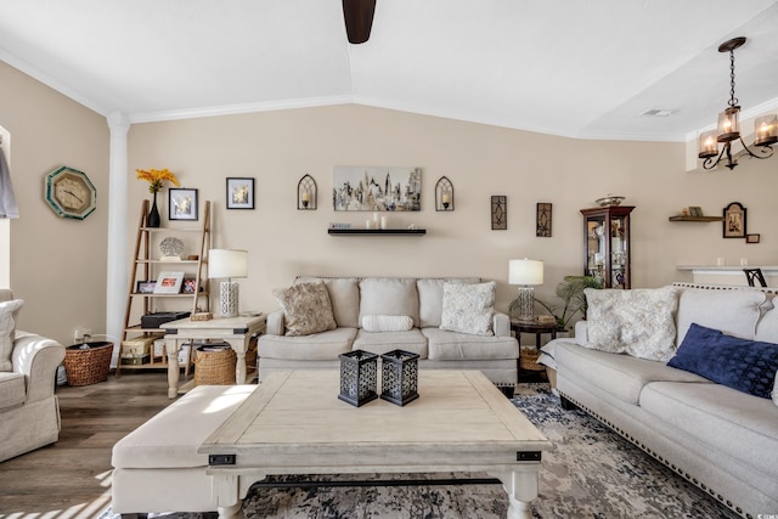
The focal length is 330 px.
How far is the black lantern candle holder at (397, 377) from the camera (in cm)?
152.1
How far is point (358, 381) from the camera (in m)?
1.52
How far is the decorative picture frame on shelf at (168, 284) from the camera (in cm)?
347.1
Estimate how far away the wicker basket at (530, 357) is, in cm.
331.6
